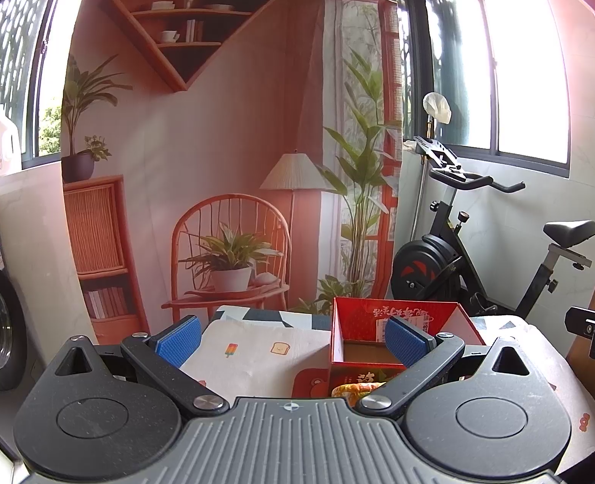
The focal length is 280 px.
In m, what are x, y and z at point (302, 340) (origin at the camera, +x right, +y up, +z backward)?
(0.013, -0.244, -0.679)

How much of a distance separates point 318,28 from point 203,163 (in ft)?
2.095

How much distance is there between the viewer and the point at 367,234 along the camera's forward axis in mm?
1130

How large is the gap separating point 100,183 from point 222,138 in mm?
397

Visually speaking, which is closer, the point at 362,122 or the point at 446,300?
the point at 362,122

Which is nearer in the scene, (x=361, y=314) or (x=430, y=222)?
(x=361, y=314)

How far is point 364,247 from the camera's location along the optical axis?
3.744ft

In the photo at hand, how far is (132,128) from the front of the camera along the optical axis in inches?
26.66

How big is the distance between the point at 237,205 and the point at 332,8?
0.834 meters

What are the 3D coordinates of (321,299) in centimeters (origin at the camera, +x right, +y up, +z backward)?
(9.7, -22.8, -113.0)

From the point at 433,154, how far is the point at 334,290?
2.517ft

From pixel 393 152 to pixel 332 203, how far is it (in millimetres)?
351

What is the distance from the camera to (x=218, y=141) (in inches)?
31.57

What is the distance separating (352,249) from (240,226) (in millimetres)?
459

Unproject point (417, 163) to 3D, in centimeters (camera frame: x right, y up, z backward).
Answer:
(72.6, 47.5, -158.0)

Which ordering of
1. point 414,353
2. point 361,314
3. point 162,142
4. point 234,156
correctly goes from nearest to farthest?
point 414,353 → point 361,314 → point 162,142 → point 234,156

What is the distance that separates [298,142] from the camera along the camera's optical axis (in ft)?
2.982

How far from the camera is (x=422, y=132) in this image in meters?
1.630

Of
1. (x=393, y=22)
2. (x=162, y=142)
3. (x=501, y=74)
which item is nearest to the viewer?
(x=162, y=142)

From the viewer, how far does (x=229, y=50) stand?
722mm

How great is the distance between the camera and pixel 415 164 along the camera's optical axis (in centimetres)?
157.4

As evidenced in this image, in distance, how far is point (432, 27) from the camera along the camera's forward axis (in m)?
1.422
